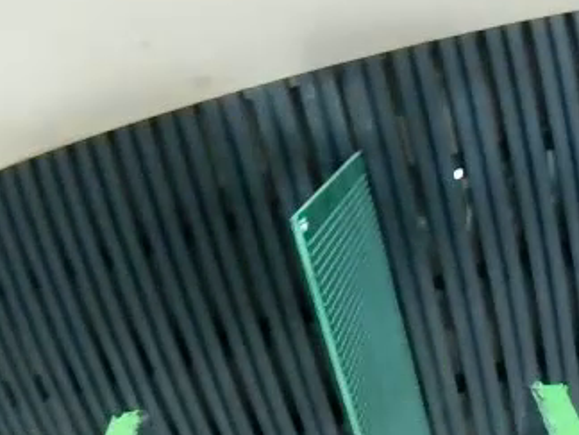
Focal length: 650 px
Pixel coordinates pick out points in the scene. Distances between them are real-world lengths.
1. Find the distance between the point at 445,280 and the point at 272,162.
~2.8 inches
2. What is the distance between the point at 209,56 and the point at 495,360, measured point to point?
~6.0 inches
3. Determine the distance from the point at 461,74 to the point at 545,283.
~3.2 inches
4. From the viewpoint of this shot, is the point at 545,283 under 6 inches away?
nope
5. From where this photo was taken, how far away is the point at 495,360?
~9.0 inches
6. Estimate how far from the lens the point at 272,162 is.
~8.4 inches
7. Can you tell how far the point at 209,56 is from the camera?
~8.9 inches
